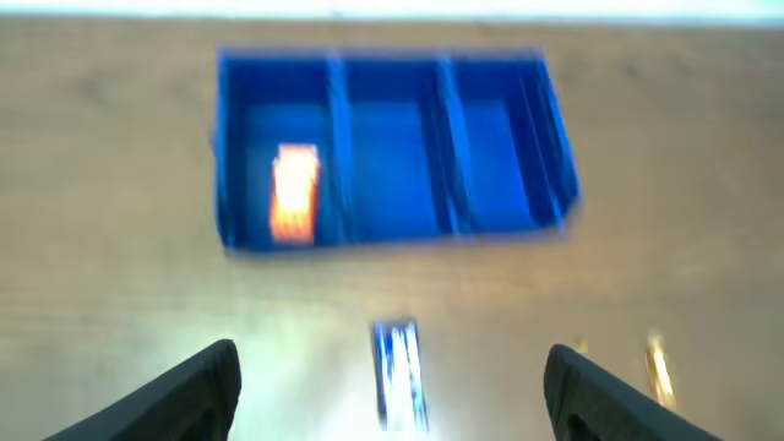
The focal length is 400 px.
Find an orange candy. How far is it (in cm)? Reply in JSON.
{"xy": [295, 207], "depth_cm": 34.0}
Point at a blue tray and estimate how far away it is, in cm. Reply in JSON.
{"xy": [392, 233], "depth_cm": 38.5}
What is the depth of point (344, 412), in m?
0.336
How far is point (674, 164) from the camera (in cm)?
48.4
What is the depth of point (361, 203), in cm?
39.3
